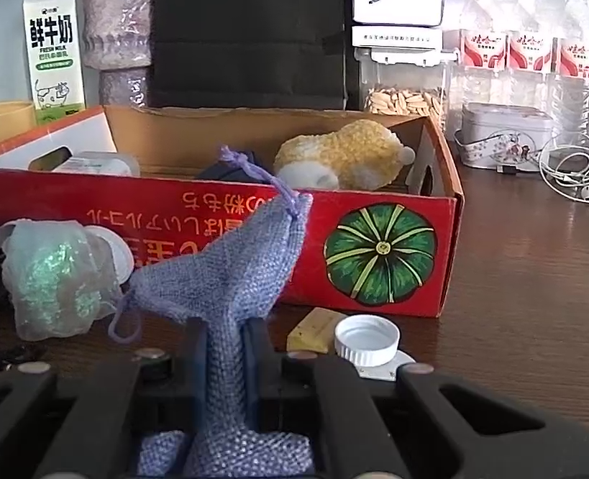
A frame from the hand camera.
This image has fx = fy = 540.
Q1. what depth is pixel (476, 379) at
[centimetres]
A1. 24.4 centimetres

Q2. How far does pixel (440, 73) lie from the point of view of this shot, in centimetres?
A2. 56.7 centimetres

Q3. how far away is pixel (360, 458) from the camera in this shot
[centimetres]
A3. 6.5 centimetres

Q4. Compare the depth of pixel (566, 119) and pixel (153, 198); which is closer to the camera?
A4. pixel (153, 198)

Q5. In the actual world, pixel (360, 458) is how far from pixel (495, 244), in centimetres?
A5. 35.5 centimetres

